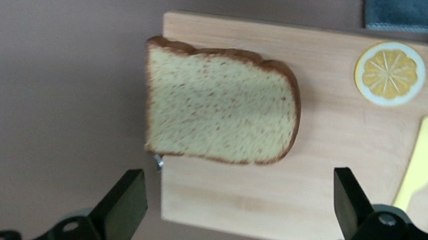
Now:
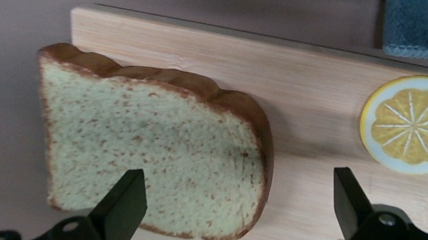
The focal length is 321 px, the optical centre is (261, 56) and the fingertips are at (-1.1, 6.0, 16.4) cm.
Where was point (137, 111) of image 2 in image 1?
[212, 76]
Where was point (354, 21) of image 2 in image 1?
[346, 11]
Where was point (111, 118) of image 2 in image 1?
[195, 82]
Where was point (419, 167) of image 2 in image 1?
[393, 101]
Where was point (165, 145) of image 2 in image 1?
[231, 97]
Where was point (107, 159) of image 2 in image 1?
[190, 111]
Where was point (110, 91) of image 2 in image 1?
[195, 64]
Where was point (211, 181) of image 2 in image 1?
[262, 120]
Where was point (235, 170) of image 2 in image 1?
[277, 110]
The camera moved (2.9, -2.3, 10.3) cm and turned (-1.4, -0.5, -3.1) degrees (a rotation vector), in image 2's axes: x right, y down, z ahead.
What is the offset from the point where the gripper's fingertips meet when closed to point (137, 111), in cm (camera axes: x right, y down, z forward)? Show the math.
Same point in image 1: (212, 76)
Lens distortion: small
With the camera's turn undone = (212, 76) rotated by (1.4, 0.5, 3.1) degrees = (214, 66)
Disparity in x = 214 - 137 = 77 px
Pixels from centre = 214 - 261 = -47 px
Depth = (focal length · move right - pixels from centre · move ahead) / disparity = (321 · 2.9 - (-47) · 10.3) / 77 = (930.9 - (-484.1)) / 77 = 1415 / 77 = 18.4 cm
Right of the camera = (x - centre x) · depth / focal length = (137 - 261) · 18.4 / 321 = -7.1 cm
Down from the camera = (y - centre y) · depth / focal length = (111 - 56) · 18.4 / 321 = 3.2 cm
From the fingertips = (right, down, depth) - fingertips = (-7.1, 3.2, 18.4) - (-1.1, 6.0, 16.4) = (-6.0, -2.8, 2.0) cm
Between the fingers? no
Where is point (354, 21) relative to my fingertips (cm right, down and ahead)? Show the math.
Same point in image 1: (346, 11)
Lens distortion: small, but the parallax is too slight for a reliable depth
Depth ≈ 17.0 cm
Right of the camera = (x - centre x) · depth / focal length = (354 - 261) · 17.0 / 321 = 4.9 cm
Down from the camera = (y - centre y) · depth / focal length = (21 - 56) · 17.0 / 321 = -1.9 cm
From the fingertips = (right, down, depth) - fingertips = (4.9, -1.9, 17.0) - (-1.1, 6.0, 16.4) = (6.0, -7.9, 0.6) cm
Between the fingers? no
